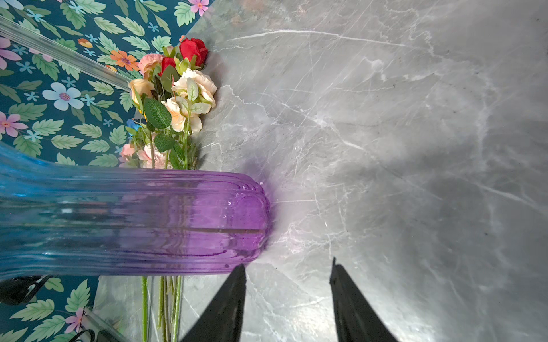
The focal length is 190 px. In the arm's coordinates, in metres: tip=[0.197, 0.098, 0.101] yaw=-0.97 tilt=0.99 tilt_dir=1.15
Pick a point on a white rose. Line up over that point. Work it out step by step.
White rose: pixel (208, 88)
Spot straight below the gripper: (352, 257)
Gap right in the picture ≈ -0.222 m
Gap up in the picture ≈ 0.255 m
Picture right, in the arm's axes = (cos(yaw), sin(yaw)) = (cos(-0.97), sin(-0.97)) = (0.565, -0.825)
Picture up, in the arm's axes = (-sin(yaw), cos(yaw)) = (0.825, 0.565)
Move = gap right * picture right + gap up * picture up = -0.222 * (0.565, -0.825) + 0.255 * (0.825, 0.565) = (0.085, 0.327) m
Target = tip + move = (0.197, 0.098) + (0.085, 0.327) = (0.282, 0.425) m
Distance to move = sqrt(0.085^2 + 0.327^2) = 0.338 m
Lined up already (within 0.02 m)? 0.338 >= 0.02, so no
